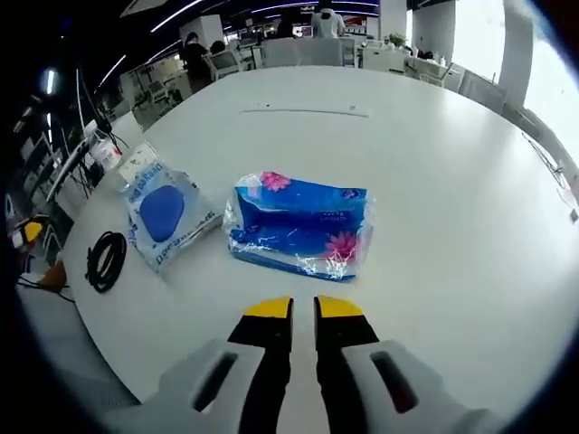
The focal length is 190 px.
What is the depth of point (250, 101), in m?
0.44
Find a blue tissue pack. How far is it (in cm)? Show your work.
Pixel: (301, 226)
Edge pixels: (225, 212), (370, 238)
Span in pixels = sqrt((370 - 225)^2 + (238 - 212)^2) = 147 px
True span ≈ 14.1 cm
Distance = focal length * true span / span in pixels = 190 * 14.1 / 147 = 18.2 cm
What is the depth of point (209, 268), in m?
0.17
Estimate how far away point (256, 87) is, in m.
0.54
